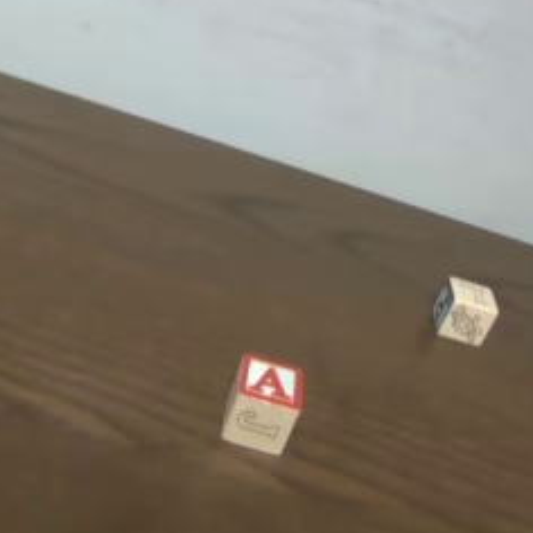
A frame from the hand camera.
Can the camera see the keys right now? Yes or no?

No

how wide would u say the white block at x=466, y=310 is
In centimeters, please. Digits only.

3.6

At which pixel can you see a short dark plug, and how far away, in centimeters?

Not in this picture

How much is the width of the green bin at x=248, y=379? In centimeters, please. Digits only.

Not in frame

